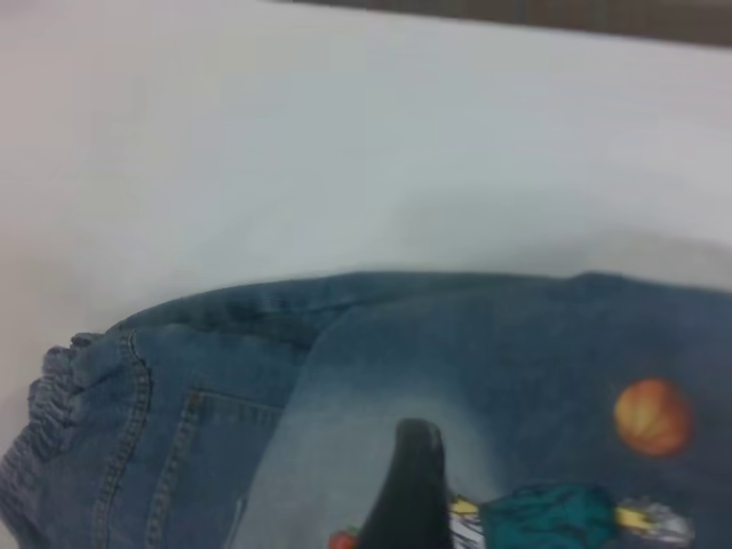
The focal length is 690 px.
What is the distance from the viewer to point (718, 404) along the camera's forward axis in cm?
27.4

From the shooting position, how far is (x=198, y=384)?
42.9cm

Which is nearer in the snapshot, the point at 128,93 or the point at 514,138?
the point at 514,138

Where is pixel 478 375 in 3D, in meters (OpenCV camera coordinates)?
(0.055, 0.044, 0.325)

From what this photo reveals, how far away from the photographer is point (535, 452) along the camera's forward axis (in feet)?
0.98

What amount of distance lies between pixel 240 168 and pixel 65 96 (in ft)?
0.73

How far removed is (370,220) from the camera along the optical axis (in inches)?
15.35

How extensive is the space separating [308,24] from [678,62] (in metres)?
0.23

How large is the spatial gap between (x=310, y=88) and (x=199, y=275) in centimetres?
13.9

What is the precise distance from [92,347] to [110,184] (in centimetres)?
13.0

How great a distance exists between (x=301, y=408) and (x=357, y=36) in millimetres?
226

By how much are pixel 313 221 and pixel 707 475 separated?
0.789 feet

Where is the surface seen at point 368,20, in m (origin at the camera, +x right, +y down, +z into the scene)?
(0.005, -0.159, 0.426)

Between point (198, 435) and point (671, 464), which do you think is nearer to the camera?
point (671, 464)

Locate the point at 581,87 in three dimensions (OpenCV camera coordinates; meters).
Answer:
(0.108, -0.094, 0.342)

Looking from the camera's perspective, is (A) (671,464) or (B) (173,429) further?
(B) (173,429)

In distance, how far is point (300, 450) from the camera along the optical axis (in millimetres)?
368

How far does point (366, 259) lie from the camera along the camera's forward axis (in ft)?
1.27

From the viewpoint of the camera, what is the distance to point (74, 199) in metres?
0.55

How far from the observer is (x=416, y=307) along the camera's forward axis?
35.5 cm

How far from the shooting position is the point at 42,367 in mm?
498
